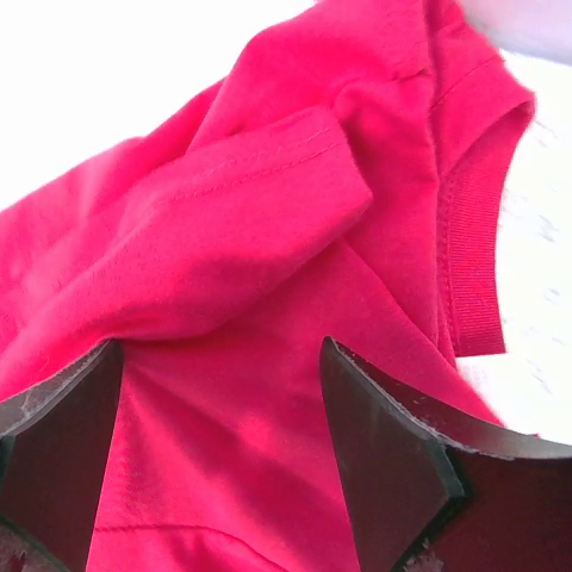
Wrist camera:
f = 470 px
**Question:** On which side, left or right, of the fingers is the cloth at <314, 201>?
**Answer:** Looks like right.

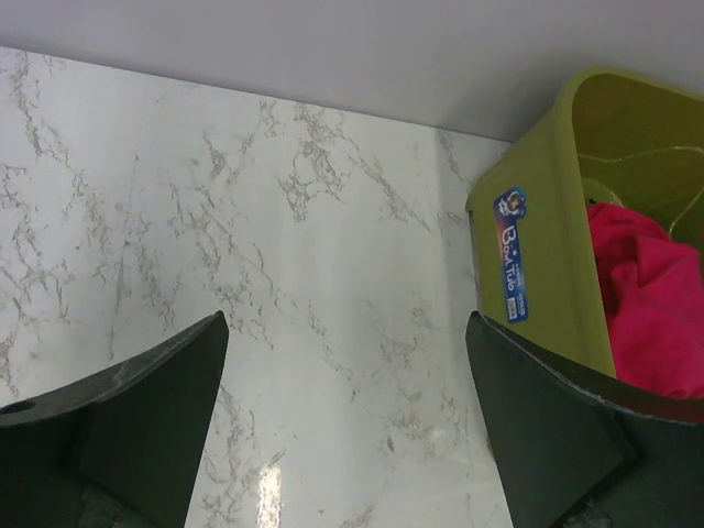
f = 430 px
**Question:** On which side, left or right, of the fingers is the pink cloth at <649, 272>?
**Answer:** Looks like right.

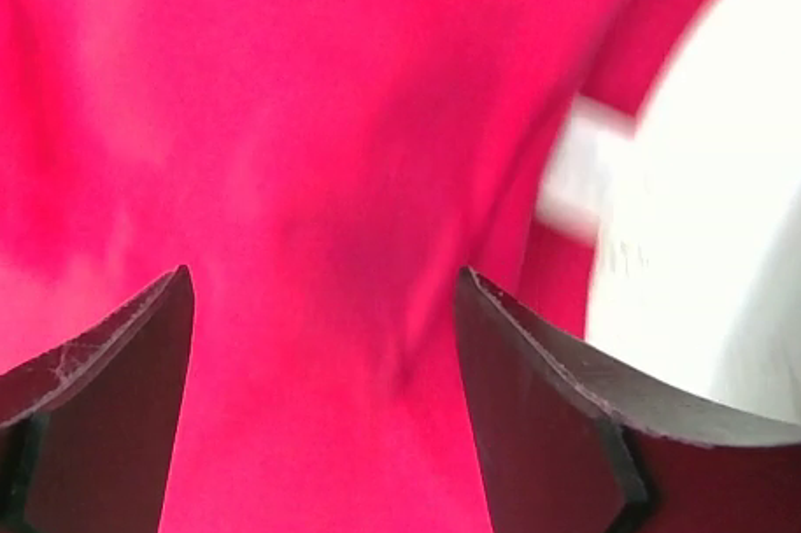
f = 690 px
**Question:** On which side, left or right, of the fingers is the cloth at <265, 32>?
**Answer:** Looks like left.

